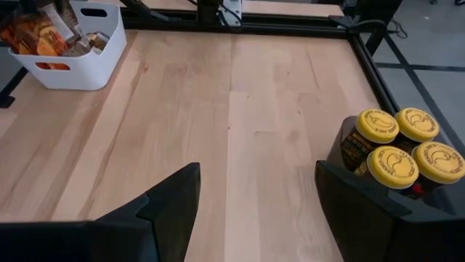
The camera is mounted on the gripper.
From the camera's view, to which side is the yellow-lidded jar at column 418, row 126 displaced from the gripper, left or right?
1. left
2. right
2
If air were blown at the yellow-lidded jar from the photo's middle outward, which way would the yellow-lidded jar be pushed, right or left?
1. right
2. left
1
